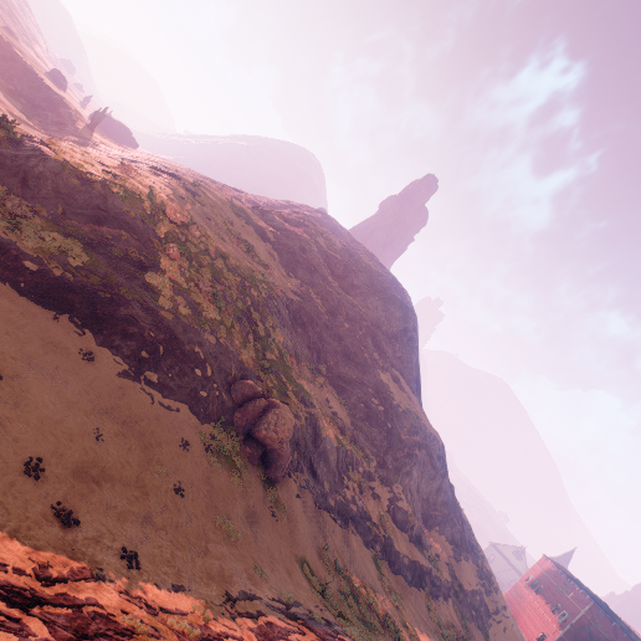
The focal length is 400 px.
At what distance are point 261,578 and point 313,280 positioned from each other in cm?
3502

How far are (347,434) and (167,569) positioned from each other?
82.3 feet

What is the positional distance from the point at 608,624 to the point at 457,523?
1051 inches

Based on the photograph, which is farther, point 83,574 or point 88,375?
point 88,375

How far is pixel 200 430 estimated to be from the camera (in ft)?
61.4

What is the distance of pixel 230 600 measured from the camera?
11.6 m

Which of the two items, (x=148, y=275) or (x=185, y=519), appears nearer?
(x=185, y=519)

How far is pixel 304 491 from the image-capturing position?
80.1ft

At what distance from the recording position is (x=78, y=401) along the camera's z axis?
13.6 m

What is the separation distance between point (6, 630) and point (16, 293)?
12865mm

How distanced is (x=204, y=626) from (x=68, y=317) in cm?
1263

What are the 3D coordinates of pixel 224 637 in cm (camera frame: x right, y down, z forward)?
(-233, 752, 972)

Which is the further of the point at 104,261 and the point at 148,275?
the point at 148,275

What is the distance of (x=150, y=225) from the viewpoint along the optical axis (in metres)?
23.1

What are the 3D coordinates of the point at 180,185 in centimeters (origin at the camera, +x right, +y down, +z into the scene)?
(-1227, -1183, 3348)

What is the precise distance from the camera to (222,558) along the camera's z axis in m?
13.9

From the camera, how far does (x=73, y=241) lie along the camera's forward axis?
59.3 ft

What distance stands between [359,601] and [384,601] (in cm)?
432

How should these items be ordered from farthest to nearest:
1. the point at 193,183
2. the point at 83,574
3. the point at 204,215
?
the point at 193,183, the point at 204,215, the point at 83,574

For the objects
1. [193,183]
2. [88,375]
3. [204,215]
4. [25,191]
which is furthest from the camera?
[193,183]

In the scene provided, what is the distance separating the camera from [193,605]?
10040 millimetres

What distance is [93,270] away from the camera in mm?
18096

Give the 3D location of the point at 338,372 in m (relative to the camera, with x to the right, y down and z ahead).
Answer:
(1.69, 5.11, 40.80)
